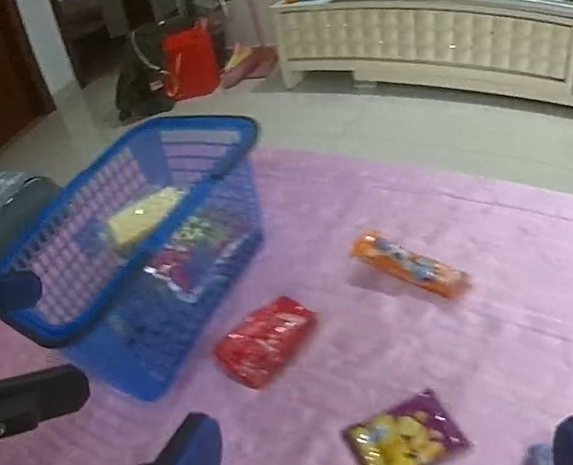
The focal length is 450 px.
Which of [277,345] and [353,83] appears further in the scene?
[353,83]

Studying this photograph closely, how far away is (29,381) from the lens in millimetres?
123

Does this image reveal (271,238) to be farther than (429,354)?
Yes

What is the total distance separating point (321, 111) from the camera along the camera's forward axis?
5.273 ft

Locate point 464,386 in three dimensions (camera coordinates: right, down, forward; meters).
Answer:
(0.128, 0.112, 0.294)

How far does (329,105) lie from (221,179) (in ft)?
4.487

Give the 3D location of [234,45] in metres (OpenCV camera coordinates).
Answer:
(-0.291, -0.922, 2.098)

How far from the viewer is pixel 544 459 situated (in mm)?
222

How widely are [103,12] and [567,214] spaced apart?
12.963ft

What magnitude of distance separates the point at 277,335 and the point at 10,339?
353 millimetres

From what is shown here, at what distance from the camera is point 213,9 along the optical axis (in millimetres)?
1933

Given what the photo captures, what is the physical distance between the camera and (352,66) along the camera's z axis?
164.4 cm

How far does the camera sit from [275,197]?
52.0 centimetres

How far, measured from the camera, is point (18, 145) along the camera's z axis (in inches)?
92.83

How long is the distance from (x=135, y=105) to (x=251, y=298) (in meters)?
1.800

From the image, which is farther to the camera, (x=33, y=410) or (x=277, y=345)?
(x=277, y=345)

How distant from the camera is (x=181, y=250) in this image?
0.339 metres

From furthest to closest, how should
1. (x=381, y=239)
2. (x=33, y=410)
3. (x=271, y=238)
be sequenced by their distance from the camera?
(x=271, y=238) → (x=381, y=239) → (x=33, y=410)

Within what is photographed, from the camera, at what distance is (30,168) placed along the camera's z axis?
2.012 metres

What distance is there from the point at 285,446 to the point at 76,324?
0.548 feet

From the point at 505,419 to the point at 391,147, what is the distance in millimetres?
1147

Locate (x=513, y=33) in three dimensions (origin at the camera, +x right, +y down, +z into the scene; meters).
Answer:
(0.697, -0.689, 1.249)

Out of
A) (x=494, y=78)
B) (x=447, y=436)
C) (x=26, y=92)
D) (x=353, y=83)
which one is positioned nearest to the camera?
(x=447, y=436)
